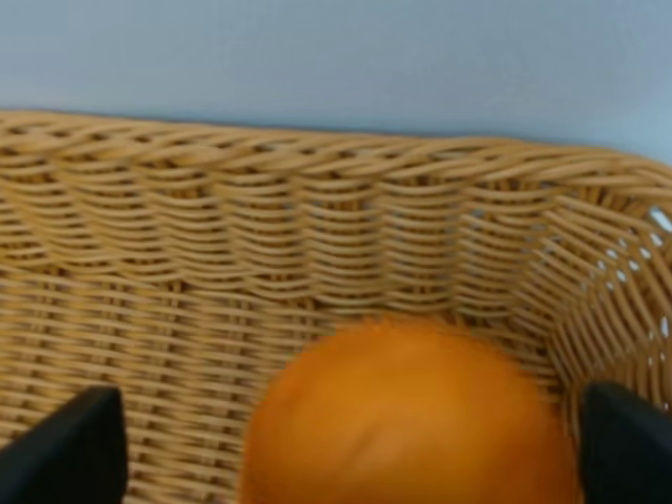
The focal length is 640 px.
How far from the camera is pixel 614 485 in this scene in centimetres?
10.3

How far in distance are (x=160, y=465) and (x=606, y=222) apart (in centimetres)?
15.5

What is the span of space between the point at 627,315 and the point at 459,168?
63mm

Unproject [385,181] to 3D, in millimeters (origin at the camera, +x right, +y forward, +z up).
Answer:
(13, 171, 19)

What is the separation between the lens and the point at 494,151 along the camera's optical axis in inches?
6.62

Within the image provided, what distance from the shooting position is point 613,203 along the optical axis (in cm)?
17.4

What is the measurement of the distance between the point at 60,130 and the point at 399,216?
0.324 feet

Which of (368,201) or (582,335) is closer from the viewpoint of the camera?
(368,201)

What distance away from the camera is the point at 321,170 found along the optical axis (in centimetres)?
16.9

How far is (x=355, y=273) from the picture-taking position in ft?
0.673

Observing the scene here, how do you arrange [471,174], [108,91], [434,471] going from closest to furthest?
[434,471], [471,174], [108,91]

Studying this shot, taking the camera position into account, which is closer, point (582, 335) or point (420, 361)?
point (420, 361)

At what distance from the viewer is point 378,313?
0.720 feet

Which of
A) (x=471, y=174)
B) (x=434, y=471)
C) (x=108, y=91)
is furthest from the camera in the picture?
(x=108, y=91)

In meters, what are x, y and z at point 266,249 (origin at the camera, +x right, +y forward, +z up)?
(-0.023, 0.198, 0.001)

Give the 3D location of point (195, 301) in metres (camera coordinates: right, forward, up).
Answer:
(-0.050, 0.224, -0.017)

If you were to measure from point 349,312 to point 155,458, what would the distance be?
3.08 inches

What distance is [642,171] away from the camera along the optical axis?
169 mm

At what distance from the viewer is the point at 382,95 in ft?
0.602

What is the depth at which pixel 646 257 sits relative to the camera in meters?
0.173

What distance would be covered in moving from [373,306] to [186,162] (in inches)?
3.19

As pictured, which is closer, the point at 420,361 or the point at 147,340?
the point at 420,361

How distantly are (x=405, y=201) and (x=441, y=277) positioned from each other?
0.042 meters
